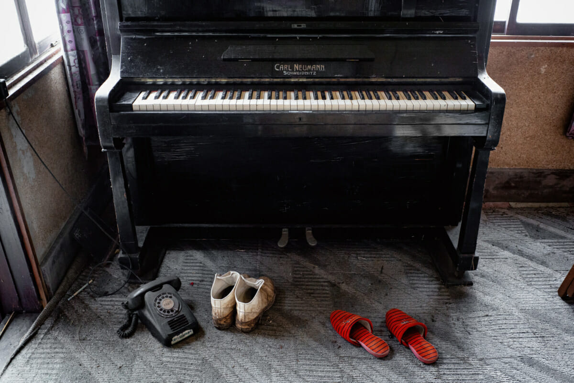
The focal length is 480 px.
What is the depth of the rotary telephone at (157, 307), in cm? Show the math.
Opposite edges: (117, 329), (198, 329)
Real span across the line of sight ≈ 32.9 cm
Span in pixels = 198 − 117 = 81 px
Distance from the camera = focal length × real span / span in pixels = 480 × 32.9 / 81 = 195.0 cm
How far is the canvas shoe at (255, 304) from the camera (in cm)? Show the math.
Opposite edges: (244, 276), (244, 332)
Real span across the line of sight ≈ 23.3 cm
Span in pixels = 332 − 276 = 56 px
Distance from the camera = focal length × real span / span in pixels = 480 × 23.3 / 56 = 199.7 cm
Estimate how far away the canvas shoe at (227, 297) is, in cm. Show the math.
Opposite edges: (229, 271), (217, 328)
Real span across the line of sight ≈ 24.0 cm
Span in pixels = √((229 − 217)² + (328 − 271)²) = 58 px
Distance from the camera = focal length × real span / span in pixels = 480 × 24.0 / 58 = 198.6 cm
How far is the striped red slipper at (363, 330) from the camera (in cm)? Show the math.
Opposite edges: (330, 315), (389, 348)
Real span across the line of sight ≈ 26.9 cm
Span in pixels = √((389 − 330)² + (348 − 315)²) = 68 px
Distance from the camera = focal length × real span / span in pixels = 480 × 26.9 / 68 = 189.9 cm
